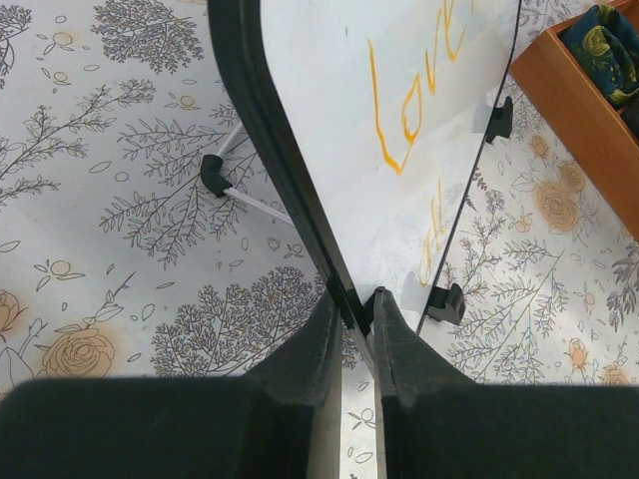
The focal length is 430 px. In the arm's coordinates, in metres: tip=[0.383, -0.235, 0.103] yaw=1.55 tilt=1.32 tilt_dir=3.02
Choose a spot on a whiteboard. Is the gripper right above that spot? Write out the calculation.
Whiteboard: pixel (386, 67)
Where the gripper would land: (297, 346)
Error right in the image ≈ -0.016 m (measured in the arm's xy plane; from this camera angle, the point appears right of the landing spot)
Error up in the image ≈ 0.044 m
Image right, in the arm's axes = (cos(yaw), sin(yaw)) = (cos(1.55), sin(1.55)) = (0.021, 1.000)
Image up, in the arm's axes = (-sin(yaw), cos(yaw)) = (-1.000, 0.021)
Move = error right × image right + error up × image up = -0.016 × (0.021, 1.000) + 0.044 × (-1.000, 0.021) = (-0.044, -0.015) m
Target = tip + move = (0.383, -0.235) + (-0.044, -0.015) = (0.339, -0.250) m
Distance to move = √((-0.044)² + (-0.015)²) = 0.046 m
Lined up (within 0.02 m)? 0.046 ≥ 0.02, so no
